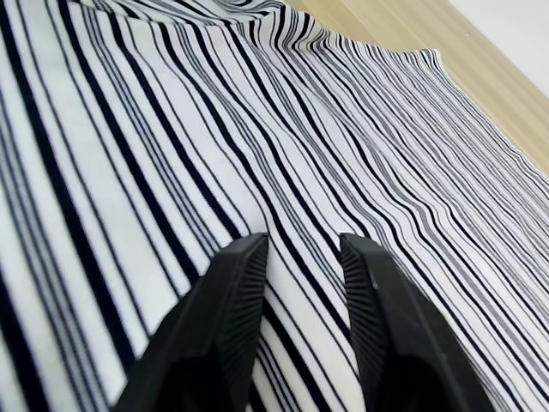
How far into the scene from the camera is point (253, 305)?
0.08 meters

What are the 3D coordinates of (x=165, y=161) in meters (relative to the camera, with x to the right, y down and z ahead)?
(-0.046, -0.024, 0.108)

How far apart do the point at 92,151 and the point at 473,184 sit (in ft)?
0.85

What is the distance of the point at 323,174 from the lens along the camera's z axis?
14.6 cm

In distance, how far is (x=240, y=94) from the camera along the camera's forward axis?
15.0 cm

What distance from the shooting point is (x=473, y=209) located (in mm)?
196

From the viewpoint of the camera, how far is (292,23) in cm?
18.5

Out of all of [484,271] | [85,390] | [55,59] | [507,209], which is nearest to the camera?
[85,390]

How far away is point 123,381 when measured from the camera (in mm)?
77

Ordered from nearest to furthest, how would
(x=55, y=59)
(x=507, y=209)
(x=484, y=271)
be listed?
(x=55, y=59) < (x=484, y=271) < (x=507, y=209)

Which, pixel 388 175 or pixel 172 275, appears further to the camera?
pixel 388 175

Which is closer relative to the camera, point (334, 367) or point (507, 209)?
point (334, 367)

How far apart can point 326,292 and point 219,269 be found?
53 mm

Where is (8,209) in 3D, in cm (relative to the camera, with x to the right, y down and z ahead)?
(-8.9, -0.4, 8.5)

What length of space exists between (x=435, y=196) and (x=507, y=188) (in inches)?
4.65

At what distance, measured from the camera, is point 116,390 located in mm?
76

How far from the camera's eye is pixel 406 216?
157 mm

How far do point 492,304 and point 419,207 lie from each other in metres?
0.07

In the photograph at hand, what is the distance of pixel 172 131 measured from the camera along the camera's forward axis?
0.383ft

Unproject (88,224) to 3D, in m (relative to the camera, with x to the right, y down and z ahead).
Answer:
(-0.064, 0.001, 0.089)

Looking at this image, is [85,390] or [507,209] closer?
[85,390]

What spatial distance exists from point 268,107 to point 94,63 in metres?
0.09

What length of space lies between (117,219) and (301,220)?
75 millimetres
